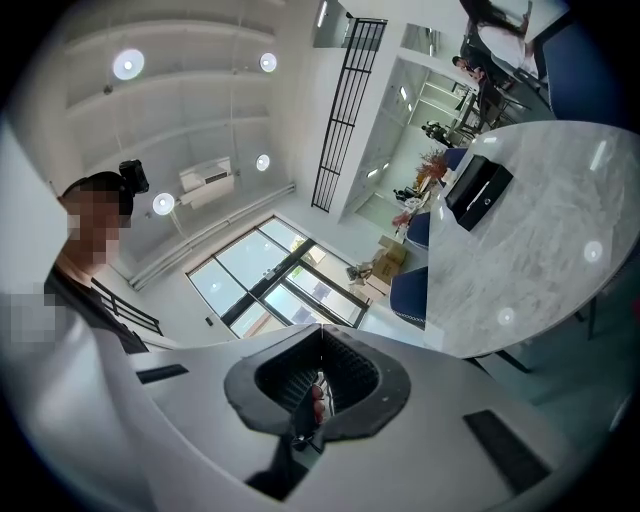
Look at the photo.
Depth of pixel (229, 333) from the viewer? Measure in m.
Roughly 2.77 m.
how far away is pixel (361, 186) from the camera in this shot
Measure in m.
Roughly 5.08 m.
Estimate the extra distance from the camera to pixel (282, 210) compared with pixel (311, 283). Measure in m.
Roughly 1.16 m.
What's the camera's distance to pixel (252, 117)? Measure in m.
Roughly 3.37 m.
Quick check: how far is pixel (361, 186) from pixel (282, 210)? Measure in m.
Roughly 2.97 m.
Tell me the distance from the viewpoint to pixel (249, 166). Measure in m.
Roughly 4.35 m.
